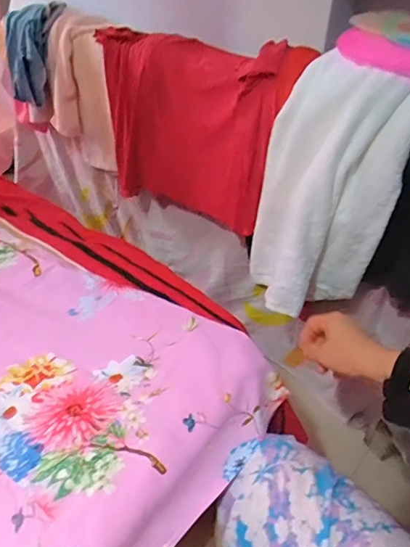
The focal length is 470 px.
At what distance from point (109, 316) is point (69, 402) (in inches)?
5.08

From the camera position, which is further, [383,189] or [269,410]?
[383,189]

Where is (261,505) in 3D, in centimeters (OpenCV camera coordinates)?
(6.1, 25.0, 50.8)

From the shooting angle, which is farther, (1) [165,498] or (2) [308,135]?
(2) [308,135]

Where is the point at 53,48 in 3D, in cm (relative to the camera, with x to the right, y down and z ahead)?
(-33.4, -49.5, 102.7)

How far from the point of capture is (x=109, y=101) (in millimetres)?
1024

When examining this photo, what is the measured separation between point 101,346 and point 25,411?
0.117m

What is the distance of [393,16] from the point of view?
0.682 meters

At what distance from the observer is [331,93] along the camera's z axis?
2.043ft

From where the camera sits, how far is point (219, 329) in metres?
0.625

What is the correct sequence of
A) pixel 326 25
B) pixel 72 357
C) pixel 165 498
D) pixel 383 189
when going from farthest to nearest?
1. pixel 326 25
2. pixel 383 189
3. pixel 72 357
4. pixel 165 498

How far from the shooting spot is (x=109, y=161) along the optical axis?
1.123 metres

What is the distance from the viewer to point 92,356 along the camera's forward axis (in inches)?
23.24

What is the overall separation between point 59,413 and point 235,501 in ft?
0.730

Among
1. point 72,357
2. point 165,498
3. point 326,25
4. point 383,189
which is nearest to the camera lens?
point 165,498

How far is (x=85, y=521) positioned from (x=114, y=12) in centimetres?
109.9

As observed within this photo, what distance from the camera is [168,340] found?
2.001ft

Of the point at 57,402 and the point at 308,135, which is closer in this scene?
the point at 57,402

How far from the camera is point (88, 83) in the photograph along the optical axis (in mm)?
1035

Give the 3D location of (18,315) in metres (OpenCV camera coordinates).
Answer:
(-0.240, 0.054, 0.602)

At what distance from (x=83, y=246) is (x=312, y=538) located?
493 mm

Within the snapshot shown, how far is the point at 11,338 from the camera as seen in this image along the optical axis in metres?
0.586

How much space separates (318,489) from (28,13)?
108.3cm
